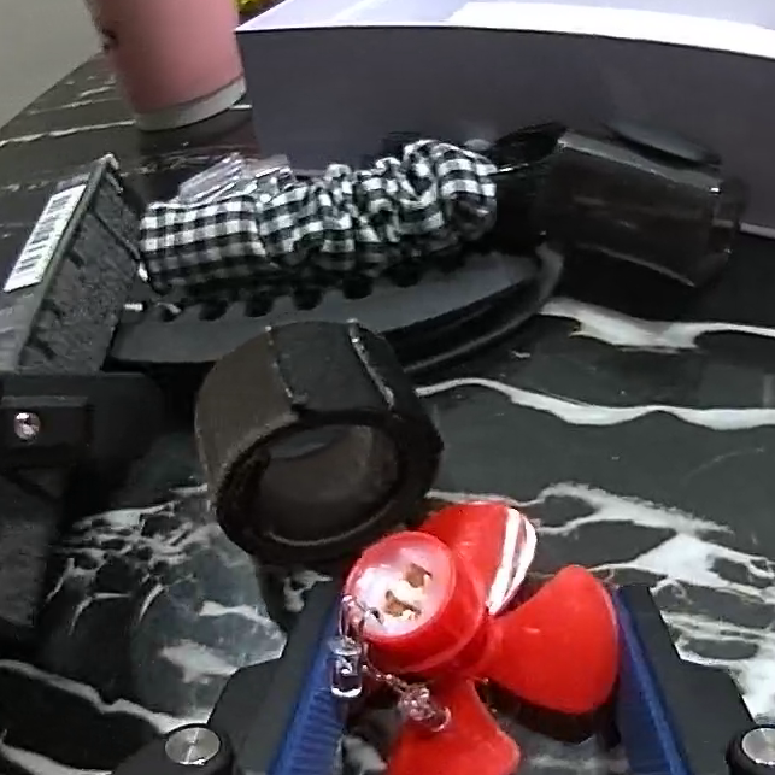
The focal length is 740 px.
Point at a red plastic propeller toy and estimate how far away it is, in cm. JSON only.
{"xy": [446, 626], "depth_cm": 10.3}
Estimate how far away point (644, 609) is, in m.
0.11
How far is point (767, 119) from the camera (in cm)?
18.8
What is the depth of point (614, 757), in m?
0.11
